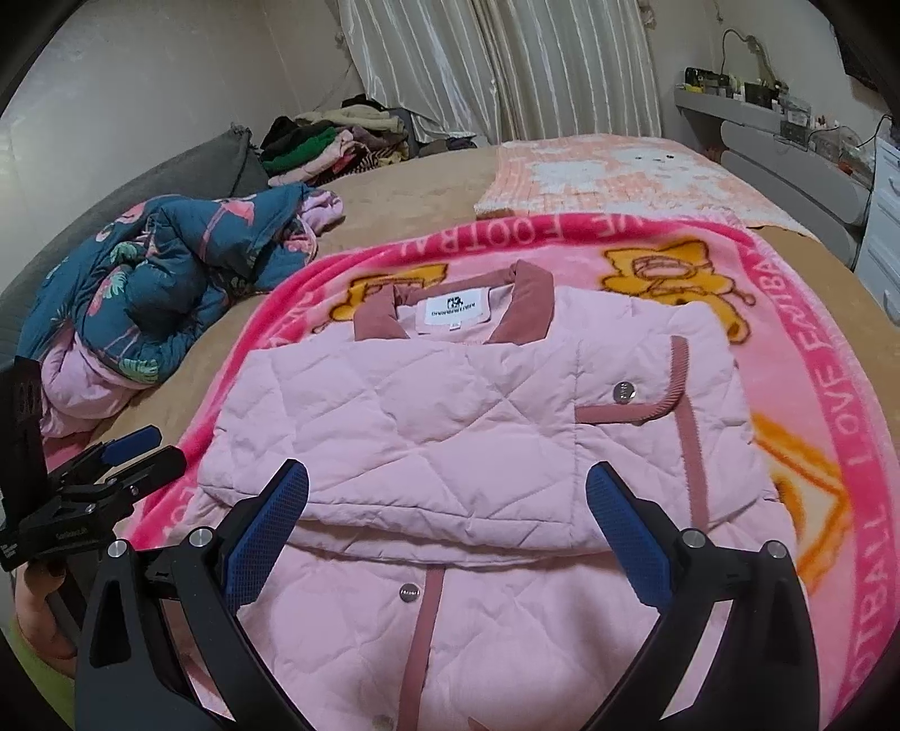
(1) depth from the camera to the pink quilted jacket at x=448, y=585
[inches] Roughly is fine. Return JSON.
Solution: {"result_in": 7}
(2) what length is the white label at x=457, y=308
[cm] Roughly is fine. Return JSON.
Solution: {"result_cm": 8}
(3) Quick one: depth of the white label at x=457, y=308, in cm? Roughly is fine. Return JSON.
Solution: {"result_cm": 40}
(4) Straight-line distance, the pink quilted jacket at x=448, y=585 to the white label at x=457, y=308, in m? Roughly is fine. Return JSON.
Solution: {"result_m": 0.29}
